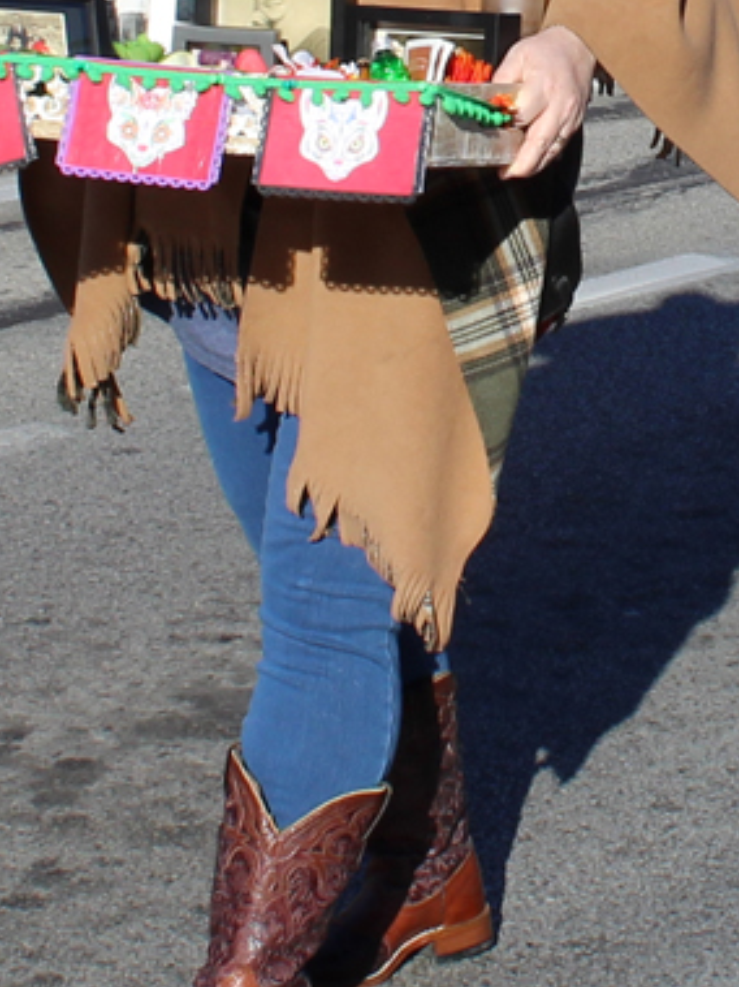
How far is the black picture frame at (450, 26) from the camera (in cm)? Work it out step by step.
Edges: (348, 27), (520, 38)
True size: about 17.7 cm
Size in the image = sqrt((520 - 348)^2 + (38 - 27)^2) = 172 px
Focal length: about 2710 px
Depth = focal length * true size / size in the image = 2710 * 17.7 / 172 = 278.9 cm
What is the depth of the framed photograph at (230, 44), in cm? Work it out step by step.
Edges: (172, 42), (275, 53)
True size: about 10.7 cm
Size in the image = sqrt((275 - 172)^2 + (53 - 42)^2) = 104 px
Depth = focal length * true size / size in the image = 2710 * 10.7 / 104 = 278.8 cm
